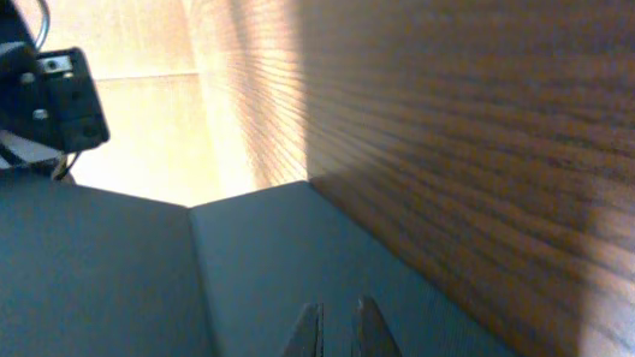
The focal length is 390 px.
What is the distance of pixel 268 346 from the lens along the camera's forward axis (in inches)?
4.90

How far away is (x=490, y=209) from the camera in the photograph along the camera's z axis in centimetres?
11.0

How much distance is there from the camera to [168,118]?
2.942 ft

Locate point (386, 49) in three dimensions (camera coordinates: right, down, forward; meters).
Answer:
(0.025, -0.046, 0.141)

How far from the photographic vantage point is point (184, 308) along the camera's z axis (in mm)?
145

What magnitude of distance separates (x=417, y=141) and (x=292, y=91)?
138 mm

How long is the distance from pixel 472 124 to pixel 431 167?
2.7 centimetres

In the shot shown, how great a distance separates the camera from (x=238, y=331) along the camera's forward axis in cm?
13.4

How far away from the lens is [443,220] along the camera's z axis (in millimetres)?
133

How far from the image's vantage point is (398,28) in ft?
0.43

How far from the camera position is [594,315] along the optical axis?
0.09 m

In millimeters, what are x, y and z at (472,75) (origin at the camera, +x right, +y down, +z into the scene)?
(41, -28, 105)

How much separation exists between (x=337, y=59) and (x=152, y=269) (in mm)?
124

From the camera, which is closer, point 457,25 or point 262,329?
point 457,25

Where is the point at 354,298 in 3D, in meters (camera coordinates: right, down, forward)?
(0.014, 0.046, 0.147)

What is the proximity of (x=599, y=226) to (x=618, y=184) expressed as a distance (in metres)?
0.01

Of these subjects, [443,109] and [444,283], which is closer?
[443,109]

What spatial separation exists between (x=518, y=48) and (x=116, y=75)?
91.1 cm

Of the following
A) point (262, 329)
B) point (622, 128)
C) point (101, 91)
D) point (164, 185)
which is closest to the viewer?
point (622, 128)

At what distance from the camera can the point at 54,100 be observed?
24.1 cm

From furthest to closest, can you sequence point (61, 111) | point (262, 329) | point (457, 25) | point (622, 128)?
point (61, 111) → point (262, 329) → point (457, 25) → point (622, 128)

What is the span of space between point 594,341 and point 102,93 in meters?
0.94

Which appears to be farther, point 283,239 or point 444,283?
point 283,239
